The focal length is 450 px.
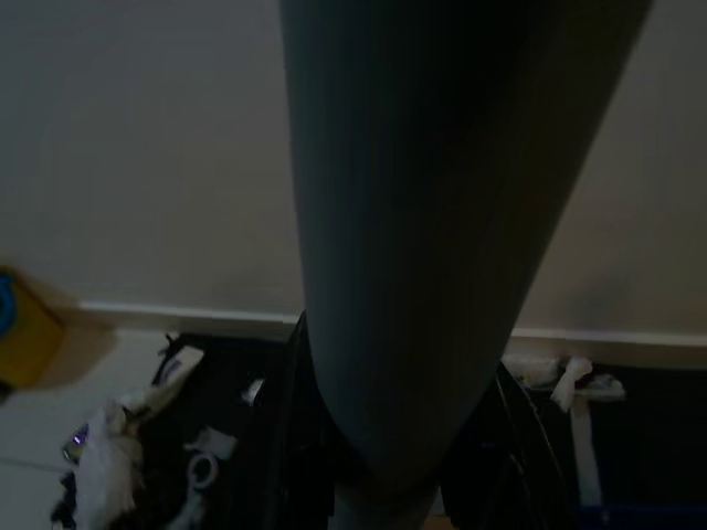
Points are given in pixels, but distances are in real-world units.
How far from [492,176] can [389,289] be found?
18 mm

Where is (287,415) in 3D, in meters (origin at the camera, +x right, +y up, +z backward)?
(-0.010, -0.021, -0.064)

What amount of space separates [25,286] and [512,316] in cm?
107.6

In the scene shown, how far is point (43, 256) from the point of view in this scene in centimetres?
80.0

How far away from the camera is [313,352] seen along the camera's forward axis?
6.4 centimetres

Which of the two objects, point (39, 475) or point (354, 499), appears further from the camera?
point (39, 475)

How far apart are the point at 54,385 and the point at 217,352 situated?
340mm

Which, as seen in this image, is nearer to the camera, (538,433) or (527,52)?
(527,52)

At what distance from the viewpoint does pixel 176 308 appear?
849mm

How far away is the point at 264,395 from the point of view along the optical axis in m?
0.072

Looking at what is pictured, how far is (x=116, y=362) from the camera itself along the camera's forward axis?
0.892 meters

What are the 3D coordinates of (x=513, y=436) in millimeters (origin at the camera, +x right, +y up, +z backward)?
(23, -25, -66)

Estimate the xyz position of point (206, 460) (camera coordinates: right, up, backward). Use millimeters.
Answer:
(-246, -315, -723)

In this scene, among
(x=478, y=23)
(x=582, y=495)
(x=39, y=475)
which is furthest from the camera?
(x=39, y=475)

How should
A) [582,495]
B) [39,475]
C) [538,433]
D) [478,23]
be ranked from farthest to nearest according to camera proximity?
[39,475], [582,495], [538,433], [478,23]

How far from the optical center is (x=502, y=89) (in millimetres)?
40

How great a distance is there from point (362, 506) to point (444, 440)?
0.078 ft

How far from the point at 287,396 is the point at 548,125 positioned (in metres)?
0.050

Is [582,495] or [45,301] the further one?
[45,301]

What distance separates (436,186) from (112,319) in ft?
3.327

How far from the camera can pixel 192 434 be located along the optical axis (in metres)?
0.763

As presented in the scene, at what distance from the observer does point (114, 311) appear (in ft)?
2.917

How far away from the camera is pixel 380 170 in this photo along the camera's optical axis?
0.045 metres
